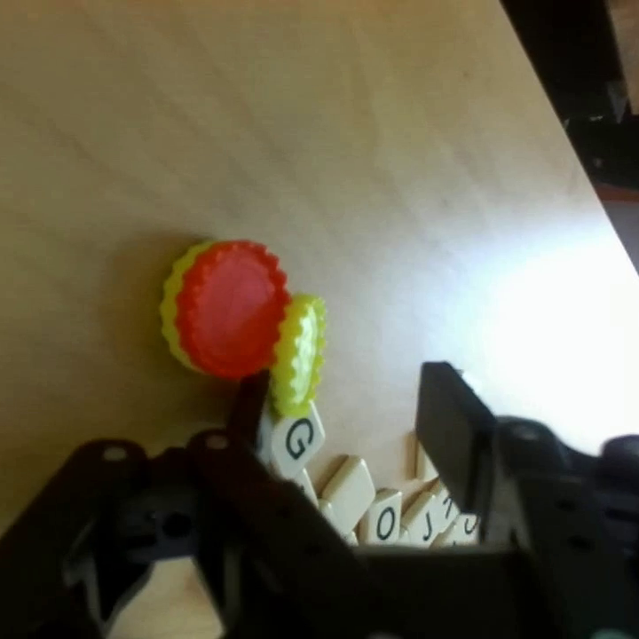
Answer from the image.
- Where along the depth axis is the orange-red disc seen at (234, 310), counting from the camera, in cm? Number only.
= 14.2
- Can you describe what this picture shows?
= A black gripper is over a light wooden table with red and yellow ridged-edge discs and a group of cream letter tiles.
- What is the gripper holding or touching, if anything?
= The tip of its left finger appears to be at or against the red and yellow ridged discs, but nothing is clearly gripped between the fingers.
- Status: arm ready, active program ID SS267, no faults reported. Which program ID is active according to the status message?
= SS267
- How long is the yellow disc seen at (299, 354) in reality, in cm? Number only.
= 3.0
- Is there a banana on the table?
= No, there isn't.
